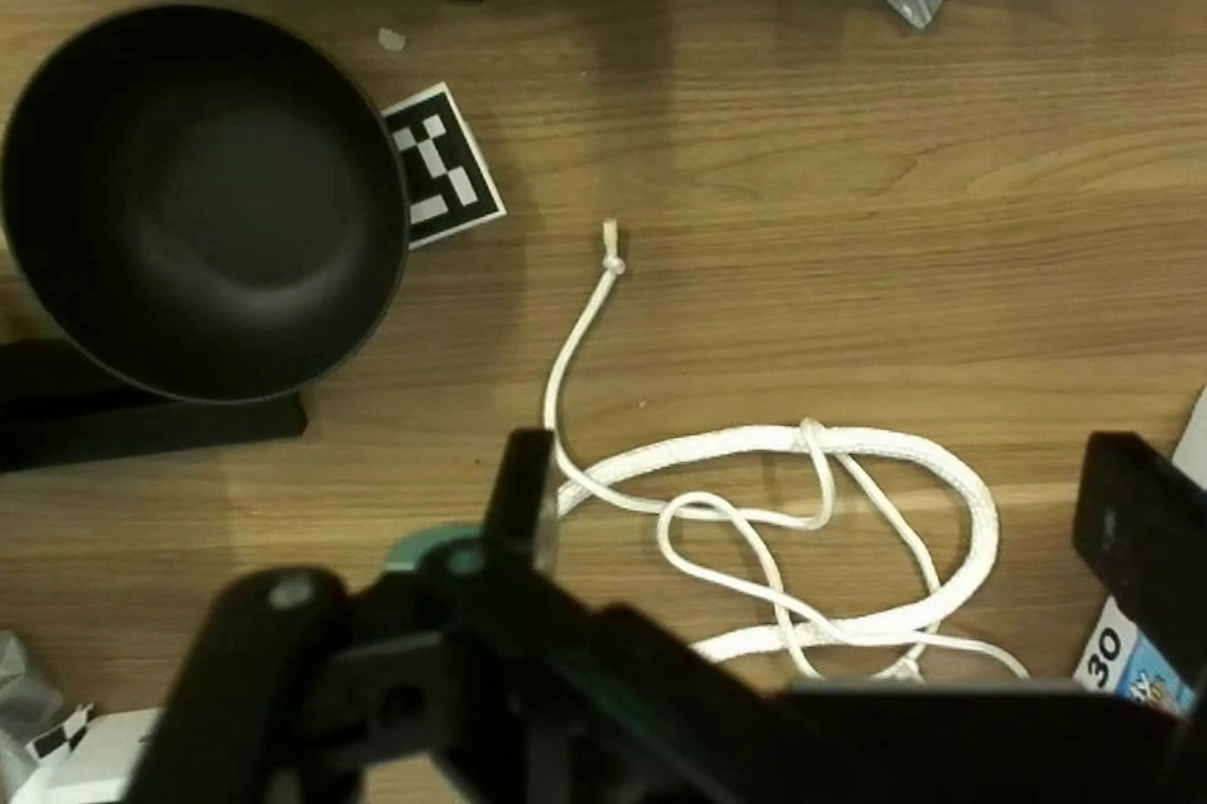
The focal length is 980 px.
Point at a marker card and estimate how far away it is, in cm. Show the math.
Location: (446, 165)
Endpoints: (407, 98), (460, 232)
Size in pixels = √((460 - 407)² + (232 - 98)²) = 144 px
True size ≈ 6.6 cm
Depth = focal length · true size / size in pixels = 980 · 6.6 / 144 = 44.9 cm
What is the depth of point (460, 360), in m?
0.511
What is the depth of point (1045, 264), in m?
0.515
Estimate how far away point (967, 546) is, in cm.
56.0
